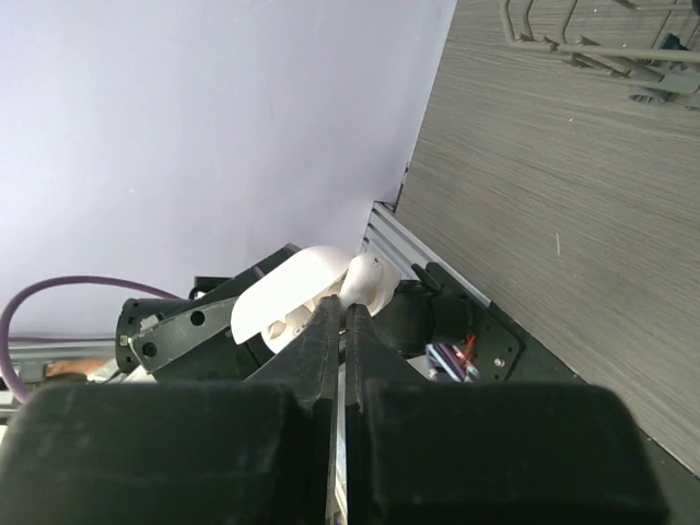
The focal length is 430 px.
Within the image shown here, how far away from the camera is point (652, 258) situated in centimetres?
35.0

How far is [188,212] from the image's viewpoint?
0.675m

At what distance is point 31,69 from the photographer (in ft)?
1.715

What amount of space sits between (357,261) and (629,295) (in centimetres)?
32.4

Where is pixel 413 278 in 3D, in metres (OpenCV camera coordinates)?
(0.096, 0.025, 0.662)

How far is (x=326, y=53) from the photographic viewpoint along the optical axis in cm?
63.6

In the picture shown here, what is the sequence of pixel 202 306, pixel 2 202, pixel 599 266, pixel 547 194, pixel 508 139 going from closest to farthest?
pixel 202 306 < pixel 599 266 < pixel 547 194 < pixel 508 139 < pixel 2 202

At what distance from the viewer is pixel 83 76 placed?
1.786 feet

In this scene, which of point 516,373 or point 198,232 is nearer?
point 516,373

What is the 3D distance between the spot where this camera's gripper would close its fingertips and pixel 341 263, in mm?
19

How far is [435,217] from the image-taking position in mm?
619

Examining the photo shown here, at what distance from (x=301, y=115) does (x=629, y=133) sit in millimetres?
452

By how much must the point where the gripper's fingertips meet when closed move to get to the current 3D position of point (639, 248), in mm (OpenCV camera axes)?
(246, -29, 210)

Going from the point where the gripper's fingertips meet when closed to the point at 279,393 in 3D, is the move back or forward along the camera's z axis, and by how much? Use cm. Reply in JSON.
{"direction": "back", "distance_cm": 11.0}

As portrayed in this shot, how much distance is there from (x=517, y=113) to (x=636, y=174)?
0.165 meters

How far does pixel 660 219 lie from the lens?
34.6 centimetres

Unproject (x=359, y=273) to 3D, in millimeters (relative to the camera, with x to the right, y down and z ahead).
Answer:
(3, 4, 142)

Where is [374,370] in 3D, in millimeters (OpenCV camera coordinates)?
(5, 22, 85)

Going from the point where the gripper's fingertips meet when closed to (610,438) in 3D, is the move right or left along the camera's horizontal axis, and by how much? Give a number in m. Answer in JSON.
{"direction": "right", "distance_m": 0.022}

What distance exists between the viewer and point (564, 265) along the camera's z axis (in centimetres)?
42.4

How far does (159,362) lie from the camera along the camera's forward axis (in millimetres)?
224

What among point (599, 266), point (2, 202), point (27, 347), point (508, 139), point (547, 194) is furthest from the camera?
point (27, 347)

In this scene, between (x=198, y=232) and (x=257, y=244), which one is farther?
(x=257, y=244)

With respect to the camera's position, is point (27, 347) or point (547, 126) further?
point (27, 347)

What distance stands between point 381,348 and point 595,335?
1.212 feet

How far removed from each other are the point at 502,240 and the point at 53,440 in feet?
1.676

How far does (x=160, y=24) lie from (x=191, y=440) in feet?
2.139
